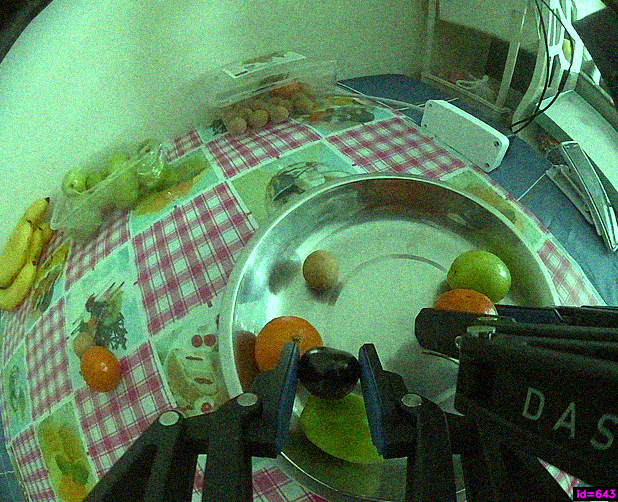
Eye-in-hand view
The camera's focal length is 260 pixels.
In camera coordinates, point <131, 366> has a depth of 6.4 in.
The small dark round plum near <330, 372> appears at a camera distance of 3.9 in.
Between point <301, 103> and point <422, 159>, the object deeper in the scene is point <301, 103>.
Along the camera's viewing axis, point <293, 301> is 7.1 in out.
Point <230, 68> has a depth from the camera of 11.8 in.
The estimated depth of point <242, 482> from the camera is 1.6 in.
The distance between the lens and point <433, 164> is 10.3 in.
